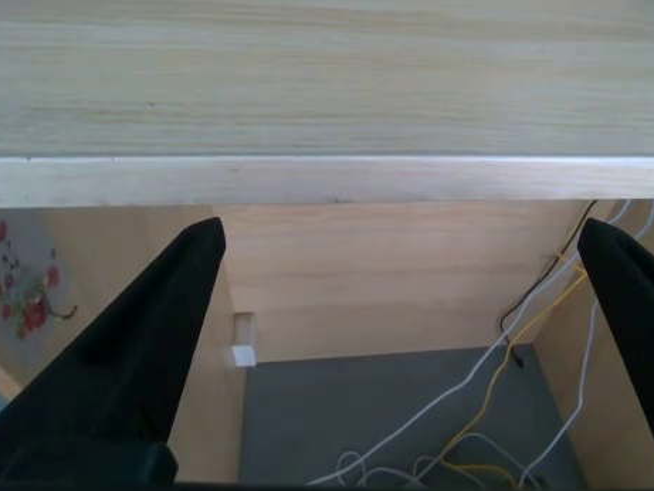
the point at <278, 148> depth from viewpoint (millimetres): 125
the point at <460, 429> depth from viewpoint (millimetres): 972
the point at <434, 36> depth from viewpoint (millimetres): 159
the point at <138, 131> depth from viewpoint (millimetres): 130
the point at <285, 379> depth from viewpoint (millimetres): 1051
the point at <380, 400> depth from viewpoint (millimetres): 1014
